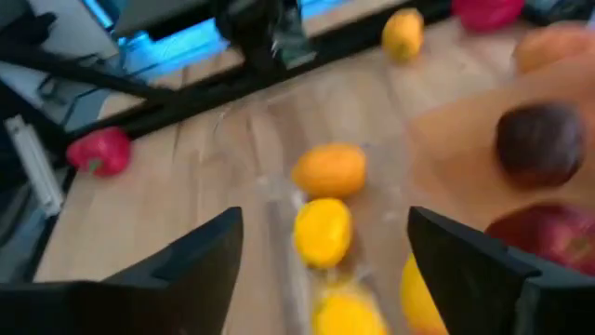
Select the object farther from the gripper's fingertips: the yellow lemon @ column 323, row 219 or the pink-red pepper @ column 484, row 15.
The pink-red pepper.
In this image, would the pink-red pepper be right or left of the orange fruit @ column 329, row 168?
Right.
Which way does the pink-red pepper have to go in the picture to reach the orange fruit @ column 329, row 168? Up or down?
Down.
